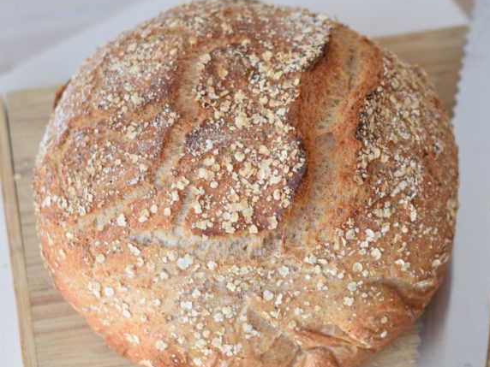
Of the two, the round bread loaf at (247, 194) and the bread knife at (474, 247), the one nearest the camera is the round bread loaf.
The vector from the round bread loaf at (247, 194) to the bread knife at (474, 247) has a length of 14 cm.
